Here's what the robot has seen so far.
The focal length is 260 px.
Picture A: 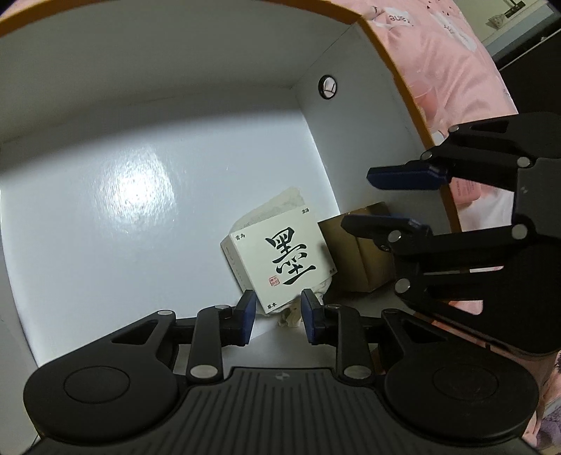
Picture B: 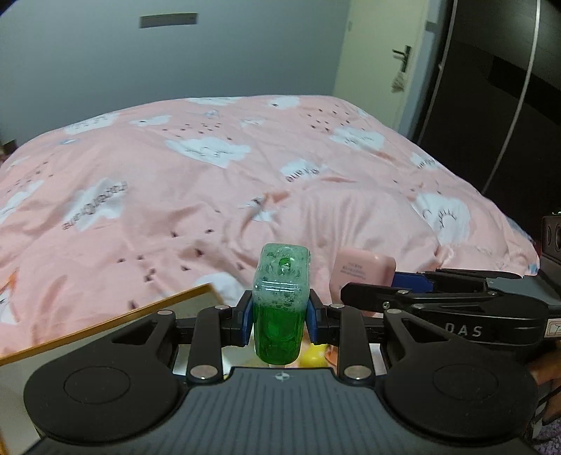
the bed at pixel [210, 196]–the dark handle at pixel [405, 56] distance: 2086 mm
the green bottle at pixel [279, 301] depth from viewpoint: 124 mm
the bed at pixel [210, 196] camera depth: 513 mm
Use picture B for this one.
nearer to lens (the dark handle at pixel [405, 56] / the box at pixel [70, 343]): The box
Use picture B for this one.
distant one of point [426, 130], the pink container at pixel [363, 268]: Point [426, 130]
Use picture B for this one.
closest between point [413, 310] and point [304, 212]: Point [413, 310]
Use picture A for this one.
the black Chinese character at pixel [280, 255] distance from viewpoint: 168 mm
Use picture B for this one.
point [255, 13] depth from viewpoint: 1501 mm
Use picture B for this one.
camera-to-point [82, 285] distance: 284 mm
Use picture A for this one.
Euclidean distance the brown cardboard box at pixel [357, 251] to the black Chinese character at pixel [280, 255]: 52 mm
